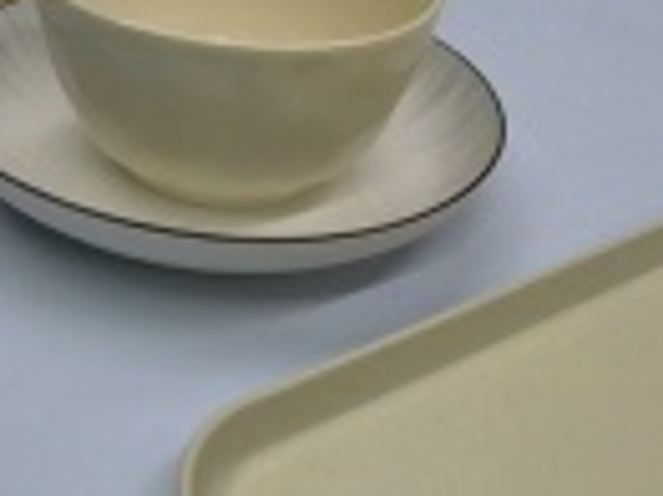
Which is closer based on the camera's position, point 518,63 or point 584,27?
point 518,63

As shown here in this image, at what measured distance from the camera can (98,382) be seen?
274mm

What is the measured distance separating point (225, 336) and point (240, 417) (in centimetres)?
4.7

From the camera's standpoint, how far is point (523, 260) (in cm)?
34.4

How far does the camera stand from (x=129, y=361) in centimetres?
28.2

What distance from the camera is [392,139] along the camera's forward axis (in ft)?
1.25

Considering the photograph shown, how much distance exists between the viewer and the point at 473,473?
260 mm

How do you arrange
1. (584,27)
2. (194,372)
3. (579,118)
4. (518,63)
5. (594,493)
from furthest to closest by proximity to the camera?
(584,27) > (518,63) > (579,118) > (194,372) > (594,493)

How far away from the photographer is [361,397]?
27.3cm

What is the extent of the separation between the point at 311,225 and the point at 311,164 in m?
0.02

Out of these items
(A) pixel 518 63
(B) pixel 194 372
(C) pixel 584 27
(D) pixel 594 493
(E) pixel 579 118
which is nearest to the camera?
(D) pixel 594 493

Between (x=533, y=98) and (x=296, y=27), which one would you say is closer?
(x=296, y=27)

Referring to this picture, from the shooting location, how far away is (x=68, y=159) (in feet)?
1.14

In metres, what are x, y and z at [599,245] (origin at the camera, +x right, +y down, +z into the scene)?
(0.087, -0.001, 0.357)

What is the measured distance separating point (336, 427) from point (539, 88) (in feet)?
0.76

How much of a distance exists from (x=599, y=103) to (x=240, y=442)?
25.8 centimetres

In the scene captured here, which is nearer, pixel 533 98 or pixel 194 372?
pixel 194 372

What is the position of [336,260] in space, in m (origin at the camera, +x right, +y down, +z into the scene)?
(0.001, 0.003, 0.299)

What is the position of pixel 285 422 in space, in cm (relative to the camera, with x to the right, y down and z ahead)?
(-1.1, 4.1, 26.0)

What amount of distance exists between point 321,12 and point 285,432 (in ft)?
0.55

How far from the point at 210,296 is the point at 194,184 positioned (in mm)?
32

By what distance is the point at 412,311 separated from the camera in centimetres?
31.5

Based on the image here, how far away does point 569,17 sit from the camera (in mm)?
526
